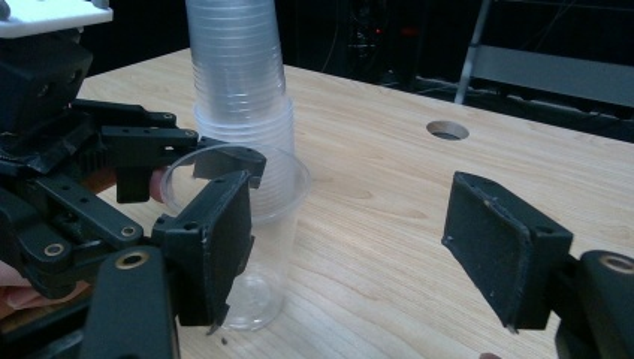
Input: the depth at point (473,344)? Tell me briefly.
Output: Close to 19.0 centimeters.
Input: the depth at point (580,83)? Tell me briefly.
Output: Close to 132.2 centimeters.
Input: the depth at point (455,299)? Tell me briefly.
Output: Close to 21.3 centimeters.
